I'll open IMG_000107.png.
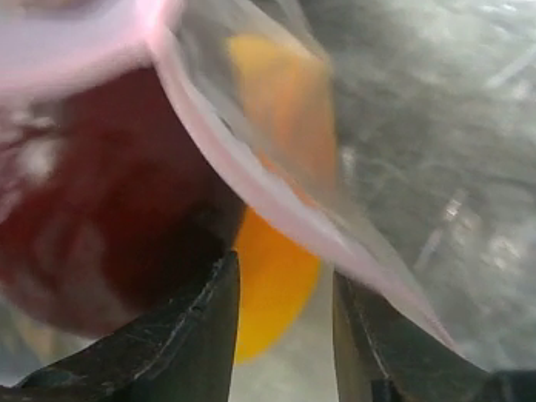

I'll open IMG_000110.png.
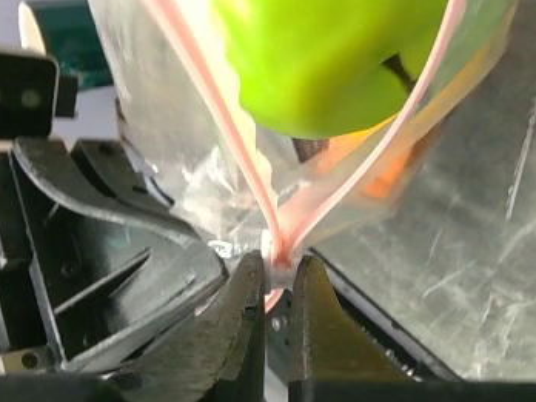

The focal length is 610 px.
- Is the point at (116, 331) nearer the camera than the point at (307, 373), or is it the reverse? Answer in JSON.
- {"result": "point at (307, 373)"}
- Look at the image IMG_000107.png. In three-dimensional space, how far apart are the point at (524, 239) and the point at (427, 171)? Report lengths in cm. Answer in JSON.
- {"result_cm": 4.7}
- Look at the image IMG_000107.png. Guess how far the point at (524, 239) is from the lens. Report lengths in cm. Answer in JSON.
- {"result_cm": 22.5}
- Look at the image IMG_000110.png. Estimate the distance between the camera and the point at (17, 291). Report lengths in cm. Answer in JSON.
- {"result_cm": 24.4}
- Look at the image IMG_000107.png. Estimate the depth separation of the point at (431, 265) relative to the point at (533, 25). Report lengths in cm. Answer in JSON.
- {"result_cm": 3.4}
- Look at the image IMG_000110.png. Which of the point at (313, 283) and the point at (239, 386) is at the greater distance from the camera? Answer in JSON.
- {"result": "point at (313, 283)"}
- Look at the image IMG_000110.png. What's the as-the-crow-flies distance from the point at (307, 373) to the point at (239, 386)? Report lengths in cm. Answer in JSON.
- {"result_cm": 0.9}
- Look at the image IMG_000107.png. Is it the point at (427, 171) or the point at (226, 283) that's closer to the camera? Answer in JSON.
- {"result": "point at (226, 283)"}
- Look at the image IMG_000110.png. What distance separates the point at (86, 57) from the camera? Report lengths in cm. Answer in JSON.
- {"result_cm": 50.7}
